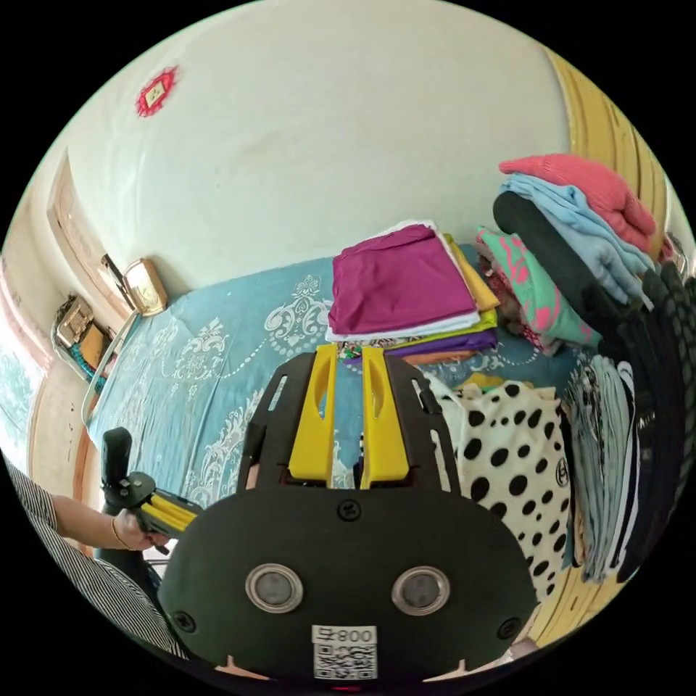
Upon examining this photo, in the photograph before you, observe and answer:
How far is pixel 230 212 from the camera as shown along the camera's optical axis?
0.793m

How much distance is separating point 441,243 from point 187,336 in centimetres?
123.6

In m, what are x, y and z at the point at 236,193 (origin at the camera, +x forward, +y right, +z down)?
(0.722, -0.560, -0.785)

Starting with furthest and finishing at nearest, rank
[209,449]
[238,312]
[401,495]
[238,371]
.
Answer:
[238,312] → [238,371] → [209,449] → [401,495]

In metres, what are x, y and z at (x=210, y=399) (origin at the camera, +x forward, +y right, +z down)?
(0.609, -0.494, 0.160)

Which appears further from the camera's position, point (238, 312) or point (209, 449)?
point (238, 312)

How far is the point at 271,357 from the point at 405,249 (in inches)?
22.41

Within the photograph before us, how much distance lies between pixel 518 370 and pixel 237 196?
1.353m

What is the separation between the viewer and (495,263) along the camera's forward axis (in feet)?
1.879

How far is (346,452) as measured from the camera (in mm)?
439

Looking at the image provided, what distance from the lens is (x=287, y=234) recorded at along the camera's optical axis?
0.913 metres

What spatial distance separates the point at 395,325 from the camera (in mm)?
449

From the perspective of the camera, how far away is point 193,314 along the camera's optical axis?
0.983 meters

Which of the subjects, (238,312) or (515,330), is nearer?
(515,330)

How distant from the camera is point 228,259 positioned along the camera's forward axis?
1.020 metres

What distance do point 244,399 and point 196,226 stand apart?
3.481 feet

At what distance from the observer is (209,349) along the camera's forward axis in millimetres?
770

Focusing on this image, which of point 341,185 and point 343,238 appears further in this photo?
point 343,238

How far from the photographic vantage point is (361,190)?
0.730 m

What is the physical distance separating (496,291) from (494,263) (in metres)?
0.103

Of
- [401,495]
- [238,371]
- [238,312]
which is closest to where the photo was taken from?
[401,495]

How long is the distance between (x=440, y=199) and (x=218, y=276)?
1.344 meters

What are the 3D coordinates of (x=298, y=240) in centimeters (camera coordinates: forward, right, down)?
(93.9, -26.9, -58.6)
